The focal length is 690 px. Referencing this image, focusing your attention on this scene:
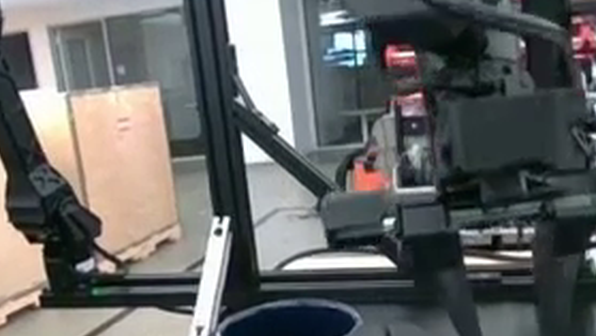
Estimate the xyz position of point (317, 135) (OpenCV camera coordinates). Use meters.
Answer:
(0.141, -0.217, 4.936)

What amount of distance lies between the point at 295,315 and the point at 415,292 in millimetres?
253

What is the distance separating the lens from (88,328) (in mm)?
3315

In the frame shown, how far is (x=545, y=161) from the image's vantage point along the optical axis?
12.20 inches

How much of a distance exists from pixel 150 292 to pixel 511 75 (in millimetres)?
587

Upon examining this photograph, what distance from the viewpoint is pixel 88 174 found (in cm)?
349.9

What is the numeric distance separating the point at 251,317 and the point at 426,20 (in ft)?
0.861

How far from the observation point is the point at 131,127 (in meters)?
3.696

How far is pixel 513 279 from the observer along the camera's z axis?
0.695 metres

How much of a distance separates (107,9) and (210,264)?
4.434m

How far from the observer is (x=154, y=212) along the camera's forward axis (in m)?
3.749

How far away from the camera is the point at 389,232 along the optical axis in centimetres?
35.2

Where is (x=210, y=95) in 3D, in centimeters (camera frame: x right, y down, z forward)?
(-9.2, -7.5, 73.9)

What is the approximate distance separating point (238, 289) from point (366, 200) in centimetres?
45.1

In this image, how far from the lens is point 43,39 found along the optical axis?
16.113 feet

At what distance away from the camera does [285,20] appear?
4.901m

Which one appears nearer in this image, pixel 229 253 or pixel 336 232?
pixel 336 232

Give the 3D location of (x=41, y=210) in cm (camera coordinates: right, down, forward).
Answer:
(-30.1, 5.2, 81.6)

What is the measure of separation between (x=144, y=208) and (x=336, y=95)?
1.788 m
